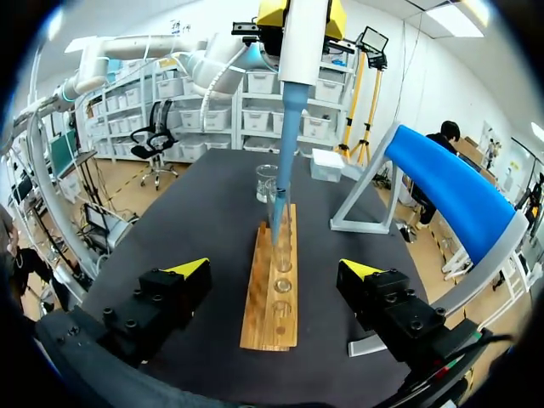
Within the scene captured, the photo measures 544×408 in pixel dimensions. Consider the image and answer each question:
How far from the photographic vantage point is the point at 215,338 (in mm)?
190

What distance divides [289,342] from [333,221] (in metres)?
0.306

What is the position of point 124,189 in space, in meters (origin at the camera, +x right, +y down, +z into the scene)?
(-1.912, -0.117, 1.670)

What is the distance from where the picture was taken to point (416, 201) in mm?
1231

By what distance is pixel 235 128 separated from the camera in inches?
72.50

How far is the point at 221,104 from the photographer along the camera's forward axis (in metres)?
1.952

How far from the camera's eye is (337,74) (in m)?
1.703

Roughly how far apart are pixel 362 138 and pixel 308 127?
91.9 centimetres

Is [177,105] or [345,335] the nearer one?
[345,335]

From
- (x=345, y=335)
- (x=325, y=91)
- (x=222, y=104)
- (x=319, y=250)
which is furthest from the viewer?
(x=222, y=104)

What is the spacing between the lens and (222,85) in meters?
0.289

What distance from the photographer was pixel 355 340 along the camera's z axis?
0.631 ft

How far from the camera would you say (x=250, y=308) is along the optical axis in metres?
0.227

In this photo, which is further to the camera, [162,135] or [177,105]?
[177,105]

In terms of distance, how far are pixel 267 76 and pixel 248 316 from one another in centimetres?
185.9

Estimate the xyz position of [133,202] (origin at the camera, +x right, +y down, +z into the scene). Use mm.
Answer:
(-1535, 47, 1497)

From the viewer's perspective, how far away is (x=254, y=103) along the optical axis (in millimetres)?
1979

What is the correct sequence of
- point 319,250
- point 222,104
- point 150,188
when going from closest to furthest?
point 319,250, point 150,188, point 222,104

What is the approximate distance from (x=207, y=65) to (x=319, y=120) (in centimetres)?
160.0

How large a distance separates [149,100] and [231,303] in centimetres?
273.1

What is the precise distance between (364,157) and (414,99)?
4.142 feet

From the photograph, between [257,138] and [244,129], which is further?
[257,138]

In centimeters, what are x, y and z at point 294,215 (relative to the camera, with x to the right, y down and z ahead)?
(3.2, 2.9, 30.3)
